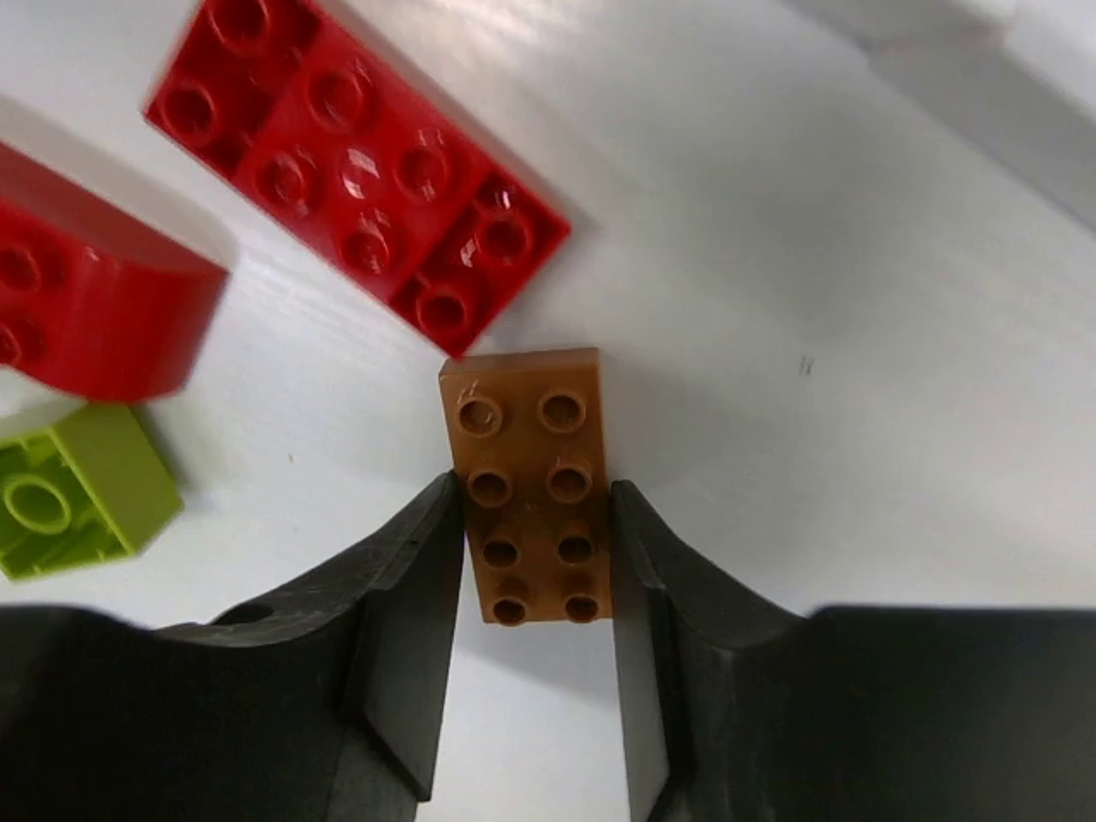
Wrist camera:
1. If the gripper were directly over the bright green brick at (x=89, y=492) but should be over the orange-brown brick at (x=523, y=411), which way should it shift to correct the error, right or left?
right
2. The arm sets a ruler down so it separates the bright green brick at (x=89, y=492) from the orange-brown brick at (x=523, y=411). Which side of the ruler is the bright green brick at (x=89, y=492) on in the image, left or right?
left
